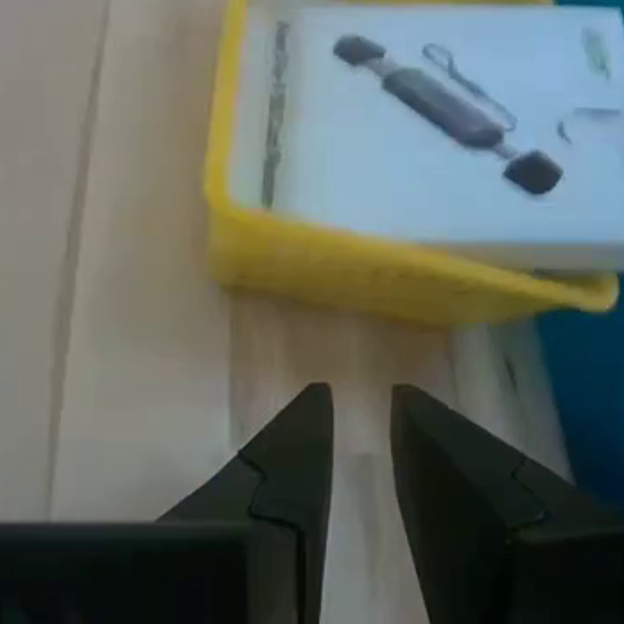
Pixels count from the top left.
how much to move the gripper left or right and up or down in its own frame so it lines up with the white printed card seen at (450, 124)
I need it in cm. right: 3.0 cm, up: 4.6 cm
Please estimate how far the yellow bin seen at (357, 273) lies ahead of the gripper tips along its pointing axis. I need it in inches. 2.1 in
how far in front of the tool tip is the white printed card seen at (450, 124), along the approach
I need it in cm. 7.8 cm
